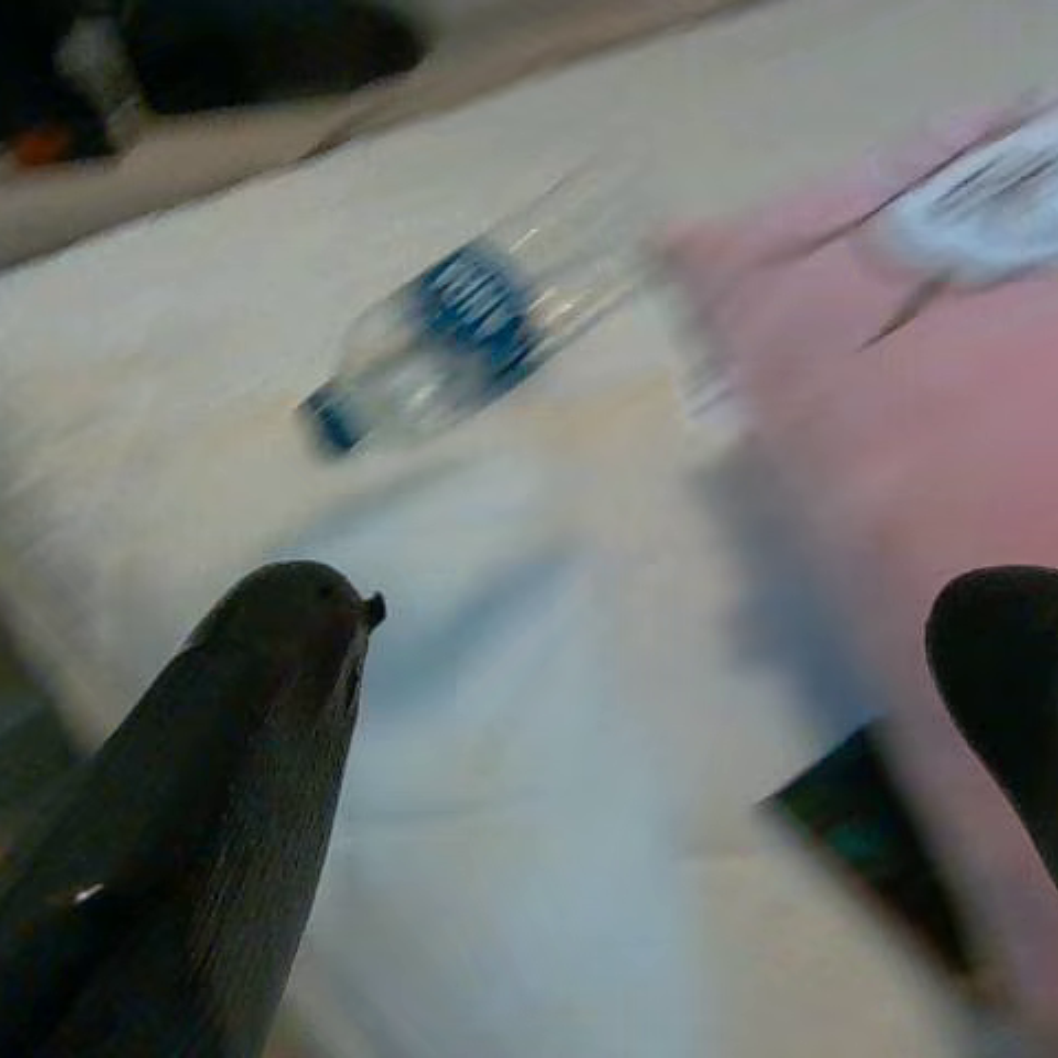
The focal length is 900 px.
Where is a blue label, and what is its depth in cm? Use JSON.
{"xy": [472, 298], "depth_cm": 41.1}
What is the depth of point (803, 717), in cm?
27.3
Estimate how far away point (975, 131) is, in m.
0.24
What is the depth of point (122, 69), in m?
0.80
